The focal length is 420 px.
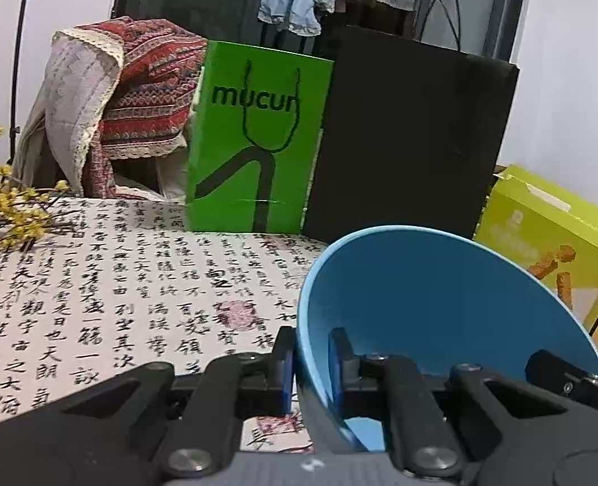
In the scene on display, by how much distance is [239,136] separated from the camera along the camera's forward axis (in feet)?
1.892

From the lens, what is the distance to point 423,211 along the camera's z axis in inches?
23.84

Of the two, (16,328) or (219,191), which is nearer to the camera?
(16,328)

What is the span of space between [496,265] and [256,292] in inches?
13.27

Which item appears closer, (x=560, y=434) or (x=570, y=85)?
(x=560, y=434)

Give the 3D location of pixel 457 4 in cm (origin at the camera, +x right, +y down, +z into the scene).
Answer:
(99.3, -151.0, 221.3)

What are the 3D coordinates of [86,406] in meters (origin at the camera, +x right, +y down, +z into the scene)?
(-0.045, 0.034, 0.075)

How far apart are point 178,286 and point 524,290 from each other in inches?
15.05

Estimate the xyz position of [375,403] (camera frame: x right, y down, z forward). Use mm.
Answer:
(18, 39, 96)

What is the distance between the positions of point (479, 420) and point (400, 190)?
0.557 metres

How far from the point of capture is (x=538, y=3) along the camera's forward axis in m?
2.219

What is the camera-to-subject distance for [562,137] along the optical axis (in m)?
2.403

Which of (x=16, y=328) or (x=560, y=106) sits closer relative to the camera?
(x=16, y=328)

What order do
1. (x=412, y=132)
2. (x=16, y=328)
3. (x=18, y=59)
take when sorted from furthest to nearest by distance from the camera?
(x=18, y=59), (x=412, y=132), (x=16, y=328)

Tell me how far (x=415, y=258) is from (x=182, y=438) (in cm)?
17.0

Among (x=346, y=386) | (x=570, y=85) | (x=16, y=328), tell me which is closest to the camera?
(x=346, y=386)

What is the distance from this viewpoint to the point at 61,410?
6.9 centimetres

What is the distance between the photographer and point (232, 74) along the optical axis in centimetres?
53.3

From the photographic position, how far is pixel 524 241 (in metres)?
0.510

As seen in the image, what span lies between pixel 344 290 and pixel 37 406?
0.269 meters

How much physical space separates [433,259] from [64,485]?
0.652 feet

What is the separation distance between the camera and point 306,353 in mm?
128

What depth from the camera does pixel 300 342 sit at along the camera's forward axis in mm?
131
